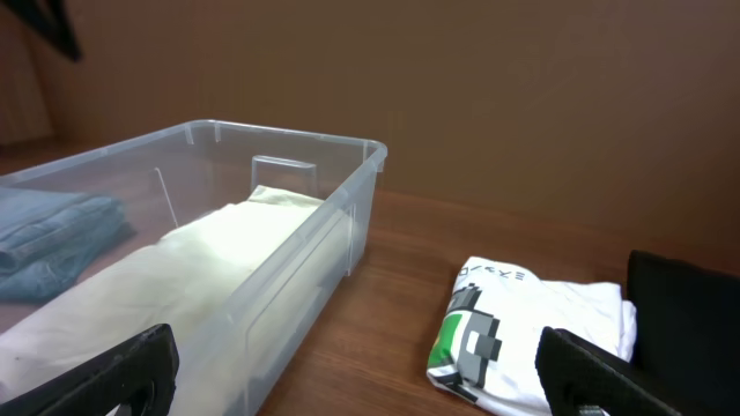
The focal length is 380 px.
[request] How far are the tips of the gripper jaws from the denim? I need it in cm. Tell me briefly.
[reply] About 39.1 centimetres from the denim.
